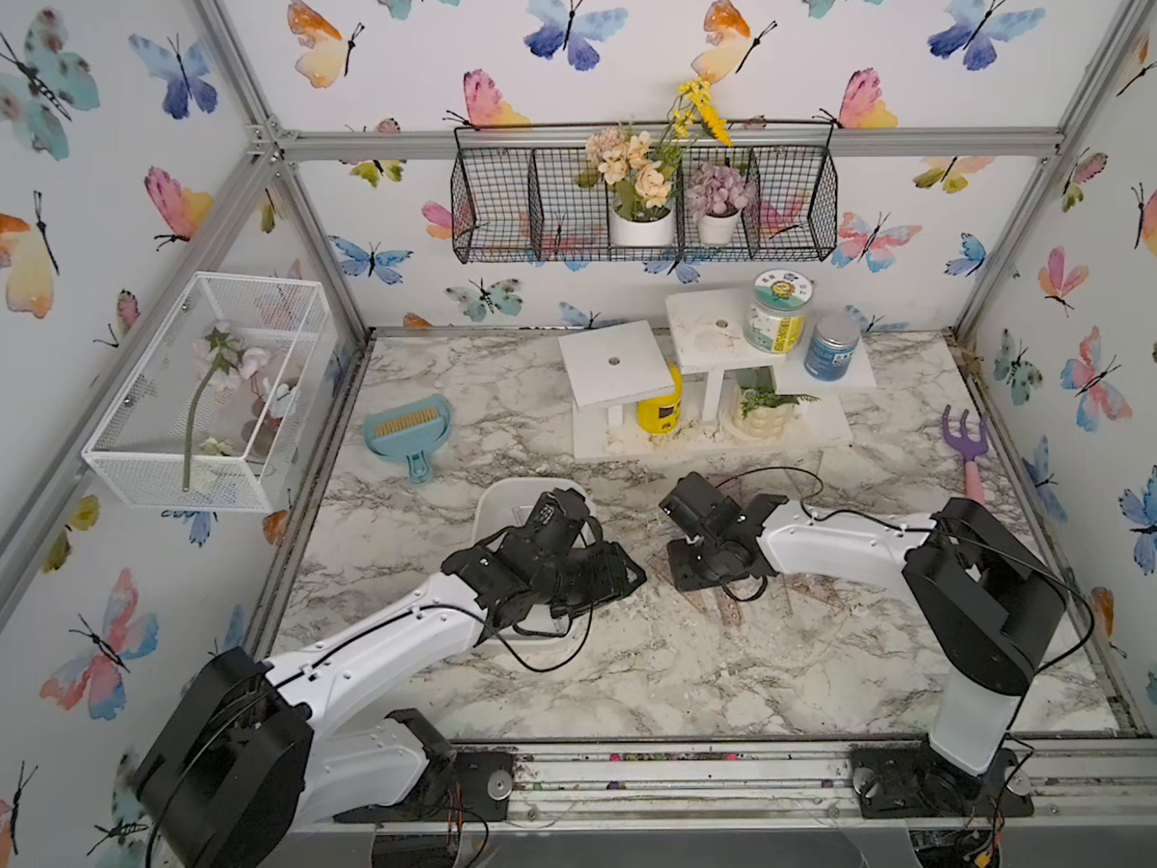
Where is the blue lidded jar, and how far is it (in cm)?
(834, 337), 89.4 cm
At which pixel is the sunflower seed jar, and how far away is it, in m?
(776, 325), 0.845 m
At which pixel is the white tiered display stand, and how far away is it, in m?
(701, 389), 1.030 m
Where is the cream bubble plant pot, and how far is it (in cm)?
(763, 414), 100.4 cm
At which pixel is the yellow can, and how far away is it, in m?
(659, 415), 1.019 m
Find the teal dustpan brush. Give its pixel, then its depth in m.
(409, 431), 1.068 m
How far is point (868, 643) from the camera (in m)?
0.86
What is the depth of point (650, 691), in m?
0.83
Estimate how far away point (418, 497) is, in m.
1.01
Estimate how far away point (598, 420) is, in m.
1.08
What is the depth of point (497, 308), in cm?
124.4
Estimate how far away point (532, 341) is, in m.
1.23
